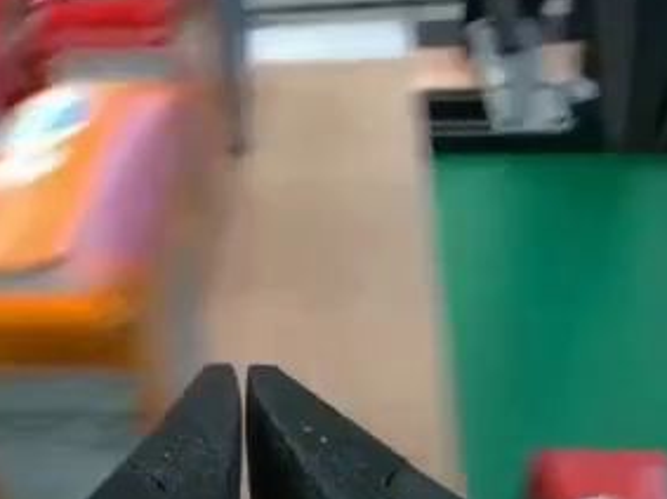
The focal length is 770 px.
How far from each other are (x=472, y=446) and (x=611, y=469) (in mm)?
154

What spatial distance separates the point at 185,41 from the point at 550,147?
0.435 meters

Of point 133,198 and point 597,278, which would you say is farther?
point 597,278

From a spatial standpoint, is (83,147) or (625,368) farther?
(625,368)

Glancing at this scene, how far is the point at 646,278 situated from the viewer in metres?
0.519

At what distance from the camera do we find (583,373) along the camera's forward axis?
459 millimetres

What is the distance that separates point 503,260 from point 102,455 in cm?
41.4

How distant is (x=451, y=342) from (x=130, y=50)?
0.305 meters

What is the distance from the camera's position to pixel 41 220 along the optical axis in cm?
12.9

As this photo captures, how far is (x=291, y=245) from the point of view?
31.7 centimetres

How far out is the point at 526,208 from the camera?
571 mm

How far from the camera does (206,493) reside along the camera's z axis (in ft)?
0.220

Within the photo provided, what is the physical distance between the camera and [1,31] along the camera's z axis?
0.237 metres

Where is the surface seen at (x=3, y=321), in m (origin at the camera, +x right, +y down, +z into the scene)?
(-0.055, 0.012, 0.119)

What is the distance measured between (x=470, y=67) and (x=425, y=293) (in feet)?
1.500

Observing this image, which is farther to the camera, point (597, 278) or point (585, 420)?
point (597, 278)

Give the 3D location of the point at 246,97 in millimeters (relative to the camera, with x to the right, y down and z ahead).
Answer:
(-43, -72, 365)

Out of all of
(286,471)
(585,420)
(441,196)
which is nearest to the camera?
(286,471)

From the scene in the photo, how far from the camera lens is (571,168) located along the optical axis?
0.605 m

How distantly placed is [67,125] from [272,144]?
222mm

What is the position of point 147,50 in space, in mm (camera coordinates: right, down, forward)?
(-55, -59, 222)

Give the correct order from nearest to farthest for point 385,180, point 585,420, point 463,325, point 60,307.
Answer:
point 60,307, point 385,180, point 585,420, point 463,325

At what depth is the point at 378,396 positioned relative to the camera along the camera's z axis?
0.854 ft
